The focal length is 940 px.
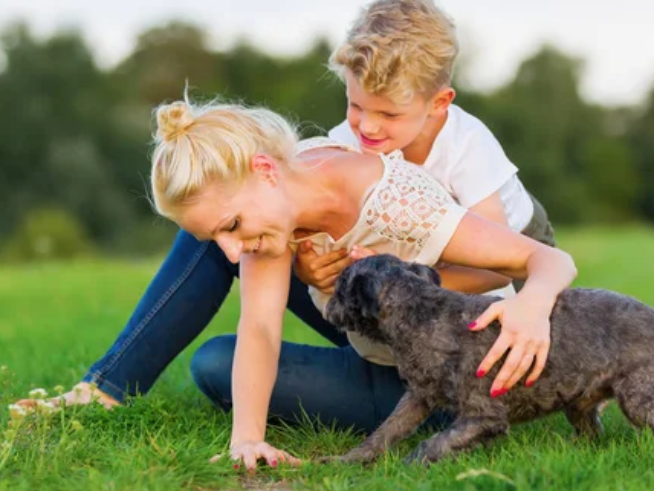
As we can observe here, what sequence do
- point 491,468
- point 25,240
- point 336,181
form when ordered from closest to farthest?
point 491,468 < point 336,181 < point 25,240

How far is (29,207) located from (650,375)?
39477 millimetres

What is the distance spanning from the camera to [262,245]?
13.8ft

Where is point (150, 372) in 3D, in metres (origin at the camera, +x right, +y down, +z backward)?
(-0.94, 0.68, -5.03)

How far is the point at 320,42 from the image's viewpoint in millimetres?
46413

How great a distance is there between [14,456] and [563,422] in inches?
106

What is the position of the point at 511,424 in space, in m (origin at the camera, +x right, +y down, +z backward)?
(0.83, 0.80, -4.20)

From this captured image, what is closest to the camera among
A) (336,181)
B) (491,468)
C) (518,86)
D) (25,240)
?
(491,468)

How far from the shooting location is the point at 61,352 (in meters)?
6.73

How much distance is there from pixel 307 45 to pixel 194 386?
4470 cm

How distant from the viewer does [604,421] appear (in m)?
4.68

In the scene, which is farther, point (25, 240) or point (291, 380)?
point (25, 240)

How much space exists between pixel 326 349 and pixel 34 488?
1831 mm

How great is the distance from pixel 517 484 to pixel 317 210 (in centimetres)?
161

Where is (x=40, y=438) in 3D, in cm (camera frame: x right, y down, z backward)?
(-122, 82, -405)

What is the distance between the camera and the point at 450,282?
4.51 m

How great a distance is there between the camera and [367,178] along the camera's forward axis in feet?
14.0

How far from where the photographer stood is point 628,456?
3745 mm

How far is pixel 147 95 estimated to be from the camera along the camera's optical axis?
176ft

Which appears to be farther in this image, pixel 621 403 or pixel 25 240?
pixel 25 240

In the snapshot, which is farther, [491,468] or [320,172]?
[320,172]

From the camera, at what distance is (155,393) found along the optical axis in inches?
202

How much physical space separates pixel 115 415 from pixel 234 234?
1139 mm
